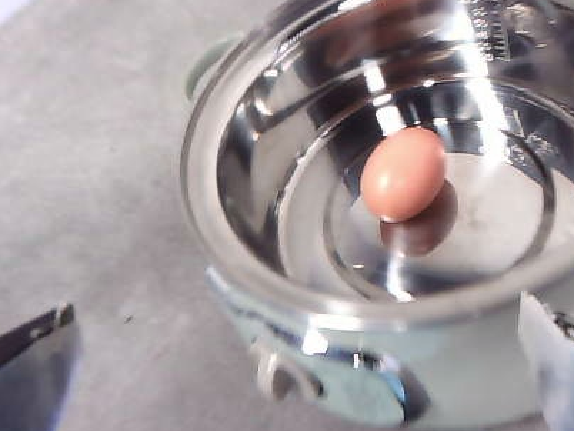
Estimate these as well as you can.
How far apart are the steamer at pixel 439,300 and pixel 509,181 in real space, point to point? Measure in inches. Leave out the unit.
6.9

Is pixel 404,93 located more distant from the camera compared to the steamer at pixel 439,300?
Yes.

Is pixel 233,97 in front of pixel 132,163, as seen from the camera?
Yes.

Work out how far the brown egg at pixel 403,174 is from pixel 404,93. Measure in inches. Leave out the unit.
3.5

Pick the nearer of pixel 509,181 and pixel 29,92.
pixel 509,181

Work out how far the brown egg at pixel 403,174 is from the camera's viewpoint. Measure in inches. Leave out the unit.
13.5

